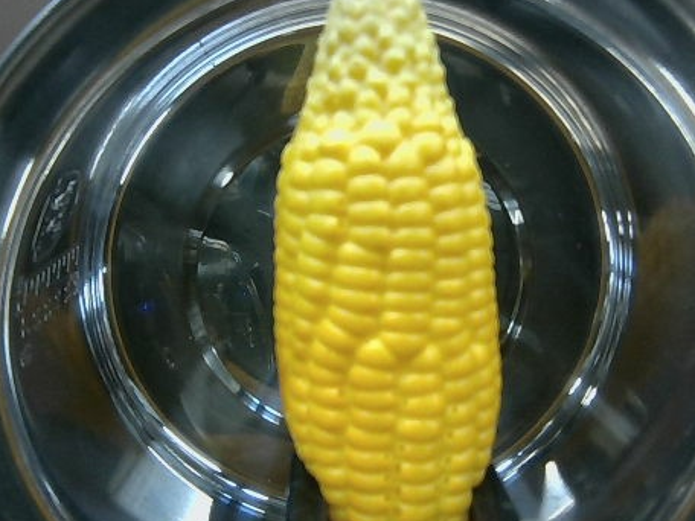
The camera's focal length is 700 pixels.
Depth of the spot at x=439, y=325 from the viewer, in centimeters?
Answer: 13.2 centimeters
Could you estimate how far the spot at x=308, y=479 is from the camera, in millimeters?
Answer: 142 millimeters
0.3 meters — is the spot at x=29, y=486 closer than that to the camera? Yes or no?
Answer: Yes
